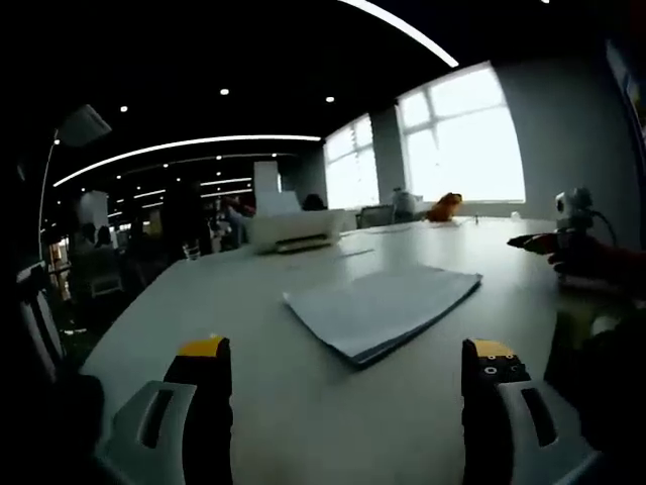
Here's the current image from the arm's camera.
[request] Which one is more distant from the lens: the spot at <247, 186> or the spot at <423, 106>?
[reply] The spot at <247, 186>
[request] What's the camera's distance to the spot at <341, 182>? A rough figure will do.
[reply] 15 ft
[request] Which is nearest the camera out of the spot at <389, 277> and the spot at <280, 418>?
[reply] The spot at <280, 418>
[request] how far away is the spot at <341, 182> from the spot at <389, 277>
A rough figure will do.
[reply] 14 ft
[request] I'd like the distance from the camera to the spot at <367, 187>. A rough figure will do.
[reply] 12 ft
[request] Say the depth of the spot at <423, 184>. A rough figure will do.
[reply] 9 ft
